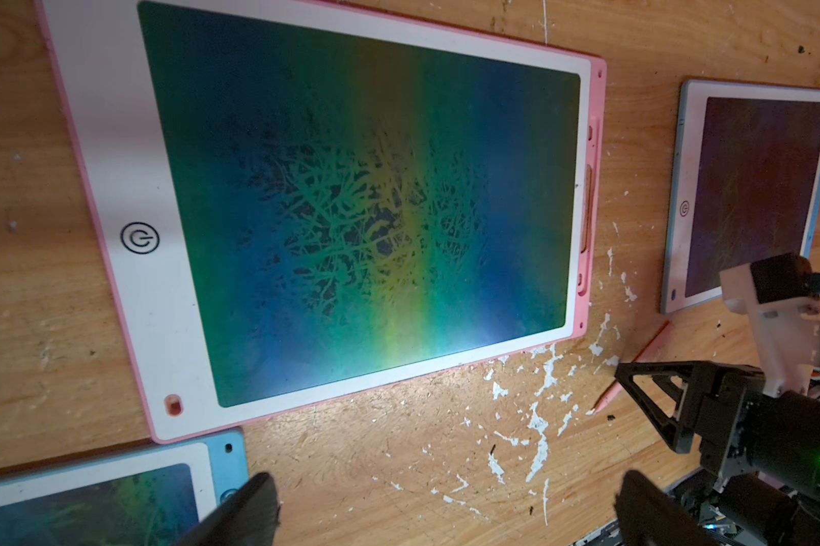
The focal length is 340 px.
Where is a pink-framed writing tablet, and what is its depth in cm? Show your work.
Pixel: (356, 201)
Edges: (96, 224), (589, 94)
Size in pixels = √((589 - 96)² + (224 - 94)²) = 510 px
True size ≈ 27.8 cm
Depth = focal length × true size / size in pixels = 340 × 27.8 / 510 = 18.5 cm
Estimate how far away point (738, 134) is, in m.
0.316
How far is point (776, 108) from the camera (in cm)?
33.5
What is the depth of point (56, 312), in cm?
14.2
